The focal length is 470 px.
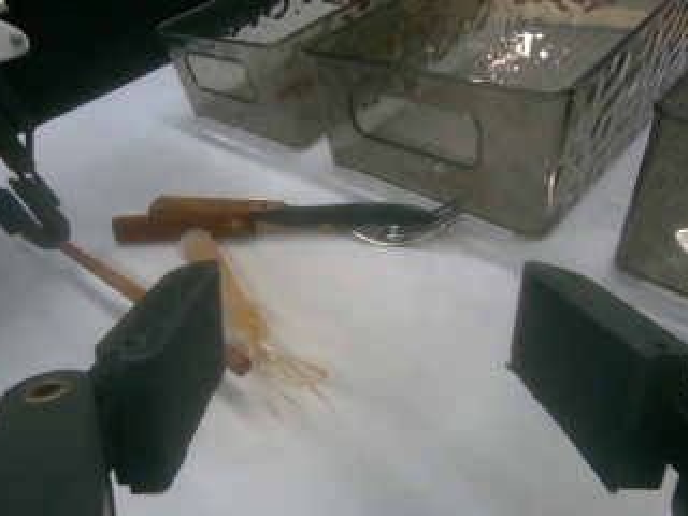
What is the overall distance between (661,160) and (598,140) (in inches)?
2.55

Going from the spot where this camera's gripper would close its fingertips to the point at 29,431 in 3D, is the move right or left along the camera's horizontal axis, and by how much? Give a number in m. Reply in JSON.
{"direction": "left", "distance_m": 0.043}

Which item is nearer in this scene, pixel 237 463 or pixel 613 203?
pixel 237 463

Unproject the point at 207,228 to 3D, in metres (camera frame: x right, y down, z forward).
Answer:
(-0.081, -0.017, 0.274)

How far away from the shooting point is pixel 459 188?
0.245 meters

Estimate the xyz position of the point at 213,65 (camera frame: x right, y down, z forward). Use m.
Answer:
(-0.096, -0.142, 0.341)

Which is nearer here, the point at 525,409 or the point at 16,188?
the point at 525,409

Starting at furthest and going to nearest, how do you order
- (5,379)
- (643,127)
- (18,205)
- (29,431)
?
(643,127) → (18,205) → (5,379) → (29,431)

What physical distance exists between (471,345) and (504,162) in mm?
83

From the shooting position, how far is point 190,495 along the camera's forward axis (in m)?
0.172

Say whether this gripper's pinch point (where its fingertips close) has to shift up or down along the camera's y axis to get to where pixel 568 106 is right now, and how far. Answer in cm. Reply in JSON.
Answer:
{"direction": "up", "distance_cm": 6.6}

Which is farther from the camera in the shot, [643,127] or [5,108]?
[643,127]

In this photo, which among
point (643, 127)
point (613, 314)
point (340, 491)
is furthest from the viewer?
point (643, 127)

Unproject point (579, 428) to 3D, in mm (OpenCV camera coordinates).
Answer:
(41, 30, 84)

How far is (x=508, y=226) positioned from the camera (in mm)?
237

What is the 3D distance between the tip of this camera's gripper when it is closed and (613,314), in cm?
5.3

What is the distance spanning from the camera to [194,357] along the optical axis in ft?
0.262

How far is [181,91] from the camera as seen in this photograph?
46.5 centimetres

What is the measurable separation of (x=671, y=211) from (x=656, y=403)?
137 mm

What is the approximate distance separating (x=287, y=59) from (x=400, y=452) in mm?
240

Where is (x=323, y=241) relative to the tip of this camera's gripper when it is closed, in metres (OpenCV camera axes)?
(-0.016, -0.016, 0.149)

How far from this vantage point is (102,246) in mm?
298

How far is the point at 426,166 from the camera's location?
0.253 meters

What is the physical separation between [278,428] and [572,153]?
0.569ft

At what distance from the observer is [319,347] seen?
0.691 feet

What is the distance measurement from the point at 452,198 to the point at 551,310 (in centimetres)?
17.0

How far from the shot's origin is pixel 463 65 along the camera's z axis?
1.250 ft
